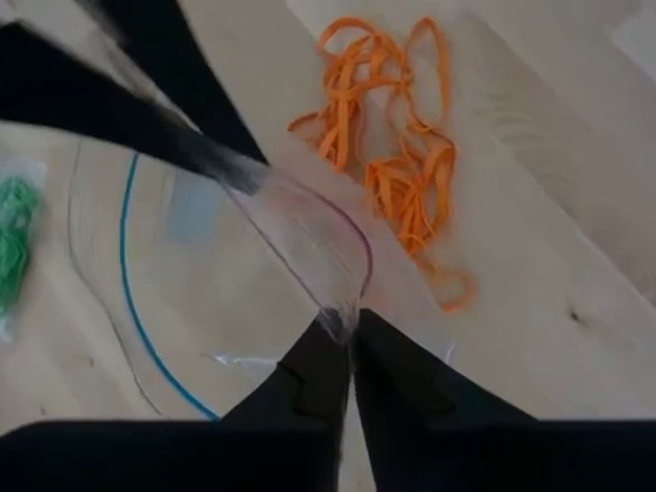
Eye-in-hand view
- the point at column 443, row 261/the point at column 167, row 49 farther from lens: The point at column 443, row 261
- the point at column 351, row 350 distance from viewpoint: 0.10 m
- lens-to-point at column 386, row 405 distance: 0.08 m
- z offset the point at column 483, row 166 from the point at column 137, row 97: 0.19 m
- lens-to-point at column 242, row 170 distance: 0.13 m
